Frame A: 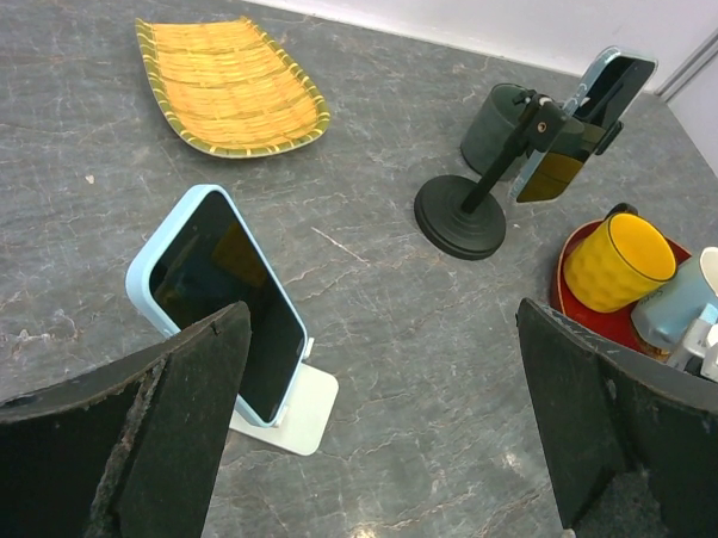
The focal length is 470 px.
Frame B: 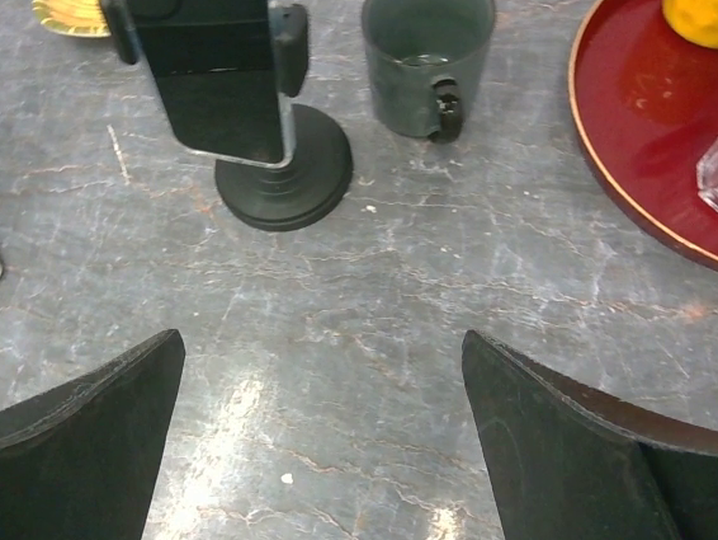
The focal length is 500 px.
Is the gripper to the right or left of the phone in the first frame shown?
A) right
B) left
B) left
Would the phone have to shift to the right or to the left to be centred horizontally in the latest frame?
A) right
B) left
A) right
